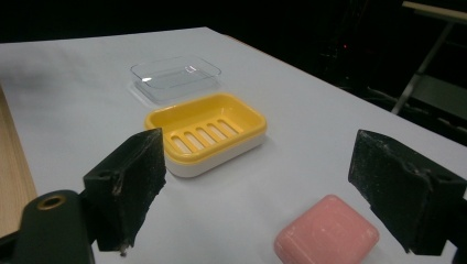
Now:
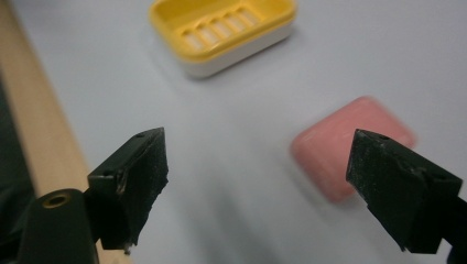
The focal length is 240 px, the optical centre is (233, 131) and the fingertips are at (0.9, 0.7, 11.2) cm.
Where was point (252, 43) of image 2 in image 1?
[234, 149]
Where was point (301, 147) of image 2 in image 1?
[286, 242]
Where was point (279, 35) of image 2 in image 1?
[253, 143]
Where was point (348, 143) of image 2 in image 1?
[326, 237]
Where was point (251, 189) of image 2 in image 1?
out of view
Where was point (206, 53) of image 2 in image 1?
[193, 156]
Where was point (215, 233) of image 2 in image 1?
out of view
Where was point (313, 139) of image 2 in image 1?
[296, 233]
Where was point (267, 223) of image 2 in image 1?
out of view
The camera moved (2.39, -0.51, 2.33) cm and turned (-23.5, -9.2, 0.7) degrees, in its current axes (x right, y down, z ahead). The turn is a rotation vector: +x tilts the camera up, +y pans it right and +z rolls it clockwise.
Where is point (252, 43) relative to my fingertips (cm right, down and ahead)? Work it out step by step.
Same point in image 1: (234, 149)
Lens distortion: small
With the camera's turn undone = (234, 149) rotated by (23.5, 9.2, -0.7) degrees = (274, 46)
Disparity in x = 274 - 252 = 22 px
Pixels from centre = 274 - 233 = 41 px
Depth = (focal length × move right - pixels from centre × move ahead) / disparity = (240 × 2.39 - 41 × 2.33) / 22 = (573.6 - 95.53) / 22 = 478.07 / 22 = 21.7 cm
Right of the camera = (x - centre x) × depth / focal length = (252 - 233) × 21.7 / 240 = 1.7 cm
Down from the camera = (y - centre y) × depth / focal length = (43 - 131) × 21.7 / 240 = -8.0 cm
From the fingertips = (right, down, depth) - fingertips = (1.7, -8.0, 21.7) - (0.9, 0.7, 11.2) = (0.8, -8.7, 10.5) cm
Between the fingers? no
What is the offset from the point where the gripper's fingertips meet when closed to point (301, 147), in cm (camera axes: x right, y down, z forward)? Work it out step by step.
Same point in image 1: (286, 242)
Lens distortion: small
With the camera's turn undone = (286, 242) rotated by (23.5, 9.2, -0.7) degrees = (322, 138)
Disparity in x = 322 - 301 = 21 px
Pixels from centre = 322 - 233 = 89 px
Depth = (focal length × move right - pixels from centre × move ahead) / disparity = (240 × 2.39 - 89 × 2.33) / 21 = (573.6 - 207.37) / 21 = 366.23 / 21 = 17.4 cm
Right of the camera = (x - centre x) × depth / focal length = (301 - 233) × 17.4 / 240 = 4.9 cm
Down from the camera = (y - centre y) × depth / focal length = (147 - 131) × 17.4 / 240 = 1.2 cm
From the fingertips = (right, down, depth) - fingertips = (4.9, 1.2, 17.4) - (0.9, 0.7, 11.2) = (4.0, 0.5, 6.2) cm
Between the fingers? no
